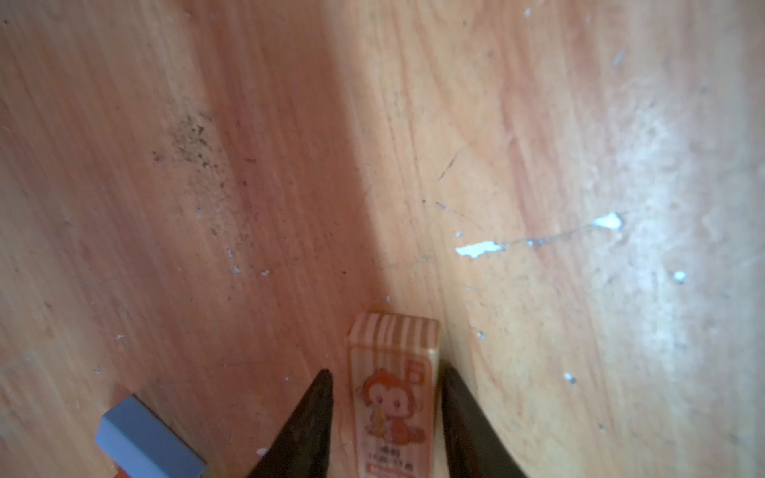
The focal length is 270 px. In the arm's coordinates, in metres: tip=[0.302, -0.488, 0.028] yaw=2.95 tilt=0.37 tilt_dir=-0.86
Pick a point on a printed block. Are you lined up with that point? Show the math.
Printed block: pixel (393, 398)
Spot straight below the gripper: (387, 382)
Gap right in the picture ≈ 0.005 m
Gap up in the picture ≈ 0.005 m, ignoring height (the point only appears below the landing spot because of the viewpoint)
Picture right, in the arm's axes = (cos(yaw), sin(yaw)) = (cos(2.95), sin(2.95)) = (-0.982, 0.190)
Picture up, in the arm's axes = (-sin(yaw), cos(yaw)) = (-0.190, -0.982)
Move = gap right · picture right + gap up · picture up = 0.005 · (-0.982, 0.190) + 0.005 · (-0.190, -0.982) = (-0.006, -0.004) m
Target = tip + move = (0.302, -0.488) + (-0.006, -0.004) = (0.296, -0.492) m
Length of the move = √((-0.006)² + (-0.004)²) = 0.007 m
Lined up (within 0.02 m)? 0.007 < 0.02, so yes
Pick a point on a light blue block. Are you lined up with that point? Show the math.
Light blue block: pixel (145, 443)
Spot straight below the gripper: (387, 382)
Gap right in the picture ≈ -0.133 m
Gap up in the picture ≈ -0.065 m
Picture right, in the arm's axes = (cos(yaw), sin(yaw)) = (cos(2.95), sin(2.95)) = (-0.982, 0.190)
Picture up, in the arm's axes = (-sin(yaw), cos(yaw)) = (-0.190, -0.982)
Move = gap right · picture right + gap up · picture up = -0.133 · (-0.982, 0.190) + (-0.065) · (-0.190, -0.982) = (0.143, 0.039) m
Target = tip + move = (0.302, -0.488) + (0.143, 0.039) = (0.445, -0.449) m
Length of the move = √(0.143² + 0.039²) = 0.148 m
Lined up (within 0.02 m)? 0.148 ≥ 0.02, so no
